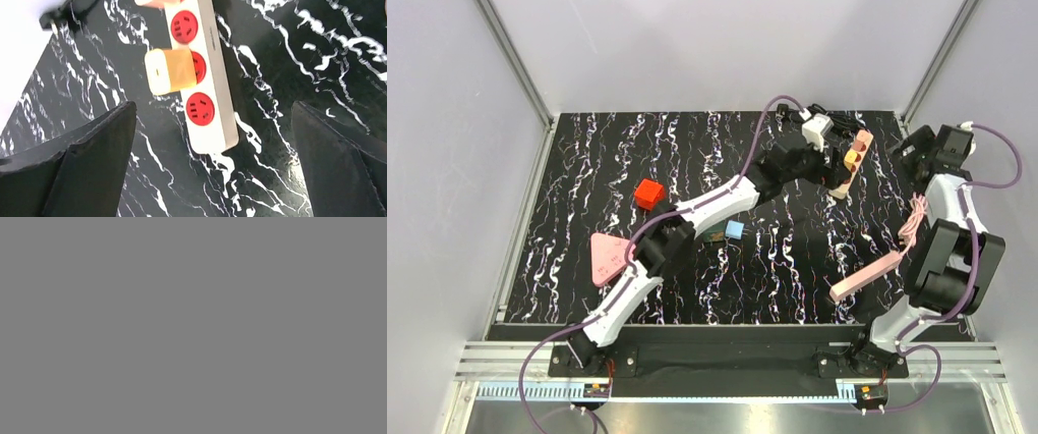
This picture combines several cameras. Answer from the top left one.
Query: What's the minimum gripper opening that fits around the yellow plug at x=170, y=72?
[1] 0.9 inches [2] 0.5 inches [3] 2.0 inches [4] 0.2 inches
Result: [3] 2.0 inches
Query: Estimate how far from the lens the yellow plug at x=170, y=72 is.
[1] 10.9 inches [2] 19.8 inches
Result: [1] 10.9 inches
